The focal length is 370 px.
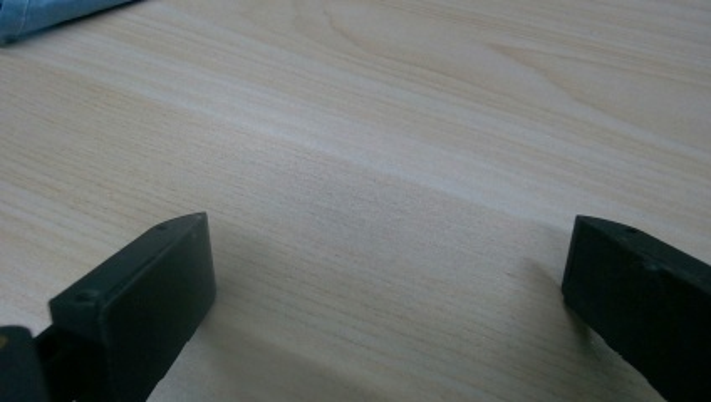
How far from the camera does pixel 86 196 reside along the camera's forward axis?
0.119 meters

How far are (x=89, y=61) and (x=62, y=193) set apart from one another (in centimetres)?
6.3

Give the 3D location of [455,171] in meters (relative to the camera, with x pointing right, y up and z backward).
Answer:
(0.034, 0.010, -0.124)

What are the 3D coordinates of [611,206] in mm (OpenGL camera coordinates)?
(84, -2, -118)

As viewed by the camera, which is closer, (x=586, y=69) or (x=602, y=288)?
(x=602, y=288)

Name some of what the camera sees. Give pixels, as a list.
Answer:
- cloth (51, 15)

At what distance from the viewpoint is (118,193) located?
0.119 metres

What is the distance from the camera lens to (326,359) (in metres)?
0.097

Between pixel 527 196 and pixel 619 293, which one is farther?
pixel 527 196

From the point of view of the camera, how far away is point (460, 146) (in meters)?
0.128

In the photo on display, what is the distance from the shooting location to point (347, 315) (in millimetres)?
102

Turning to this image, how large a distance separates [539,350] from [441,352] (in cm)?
2.6

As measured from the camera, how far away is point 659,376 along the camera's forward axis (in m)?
0.066

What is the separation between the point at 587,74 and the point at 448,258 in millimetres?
101

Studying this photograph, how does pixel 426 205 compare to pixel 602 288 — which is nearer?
pixel 602 288

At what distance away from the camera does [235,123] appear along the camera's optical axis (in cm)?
13.3

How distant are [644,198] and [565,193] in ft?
0.085

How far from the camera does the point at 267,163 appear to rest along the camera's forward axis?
0.410ft
